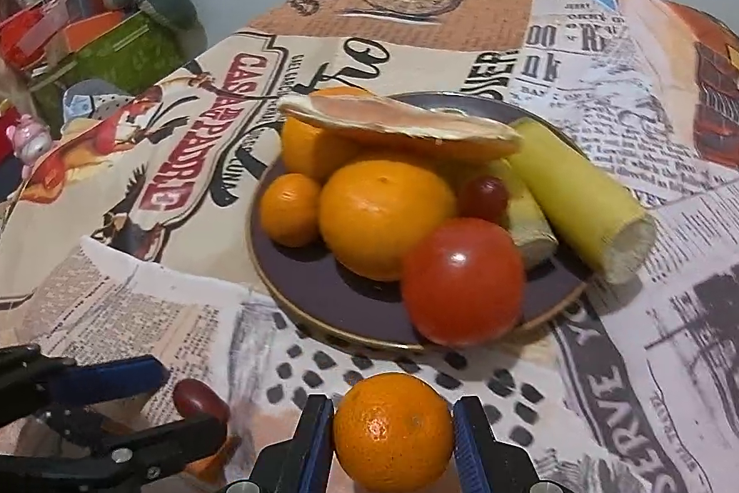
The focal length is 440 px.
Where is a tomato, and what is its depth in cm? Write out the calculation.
Location: (463, 279)
Edge pixels: (447, 221), (478, 344)
Apparent size = sqrt((478 - 447)**2 + (344 - 221)**2) = 127 px
Physical size ~ 4.6 cm
Distance = focal length * physical size / apparent size = 440 * 4.6 / 127 = 15.9 cm
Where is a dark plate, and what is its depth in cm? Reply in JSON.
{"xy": [324, 296], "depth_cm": 20.5}
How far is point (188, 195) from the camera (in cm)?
28.0
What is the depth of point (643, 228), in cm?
16.1
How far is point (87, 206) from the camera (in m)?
0.29
